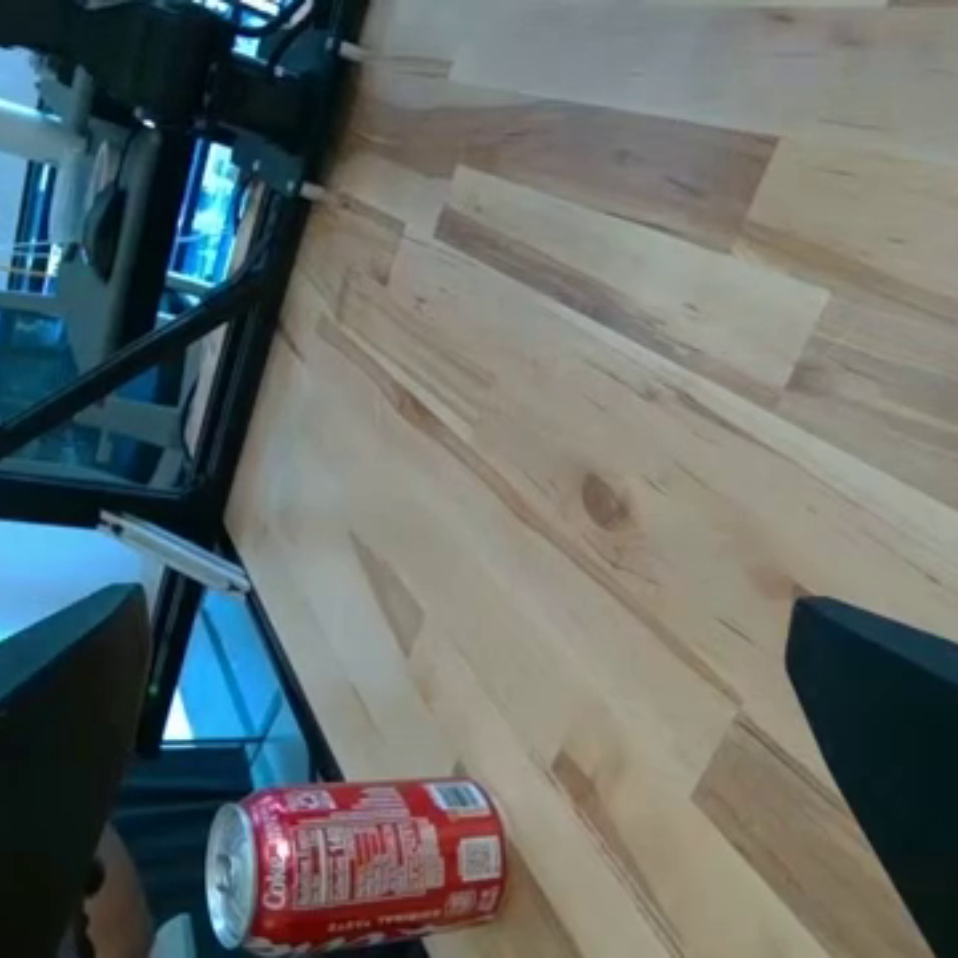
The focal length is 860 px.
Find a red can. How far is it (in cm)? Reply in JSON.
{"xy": [352, 866], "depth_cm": 34.7}
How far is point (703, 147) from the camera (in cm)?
34.0
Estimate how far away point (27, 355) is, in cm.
243.4
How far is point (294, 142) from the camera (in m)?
0.68
